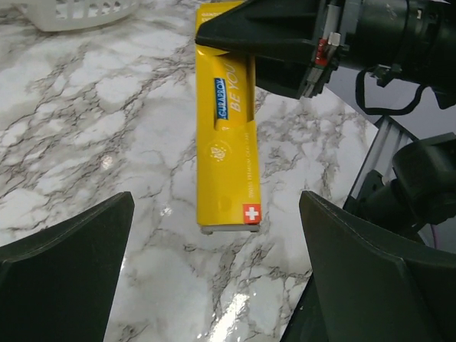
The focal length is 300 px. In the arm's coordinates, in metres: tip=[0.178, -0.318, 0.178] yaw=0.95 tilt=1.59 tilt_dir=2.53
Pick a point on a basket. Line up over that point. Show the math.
Basket: at (56, 4)
Spot straight below the gripper: (205, 213)
Error right in the image: about -0.179 m
Error up in the image: about 0.302 m
Image right, in the arm's axes = (cos(yaw), sin(yaw)) = (cos(0.95), sin(0.95)) = (0.582, 0.813)
Image up, in the arm's axes = (-sin(yaw), cos(yaw)) = (-0.813, 0.582)
Move = error right * image right + error up * image up = -0.179 * (0.582, 0.813) + 0.302 * (-0.813, 0.582) = (-0.350, 0.030) m
New position = tip + move = (0.178, -0.318) + (-0.350, 0.030) = (-0.172, -0.288) m
Length of the move = sqrt((-0.350)^2 + 0.030^2) = 0.351 m
Already lined up (within 0.02 m)? 0.351 >= 0.02, so no
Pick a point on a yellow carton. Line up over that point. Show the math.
Yellow carton: at (228, 176)
Spot straight below the gripper: (205, 213)
Error right in the image: about 0.009 m
Error up in the image: about 0.019 m
Image right, in the arm's axes = (cos(yaw), sin(yaw)) = (cos(0.95), sin(0.95)) = (0.582, 0.813)
Image up, in the arm's axes = (-sin(yaw), cos(yaw)) = (-0.813, 0.582)
Move = error right * image right + error up * image up = 0.009 * (0.582, 0.813) + 0.019 * (-0.813, 0.582) = (-0.010, 0.018) m
New position = tip + move = (0.178, -0.318) + (-0.010, 0.018) = (0.168, -0.300) m
Length of the move = sqrt((-0.010)^2 + 0.018^2) = 0.021 m
Already lined up (within 0.02 m)? 0.021 >= 0.02, so no
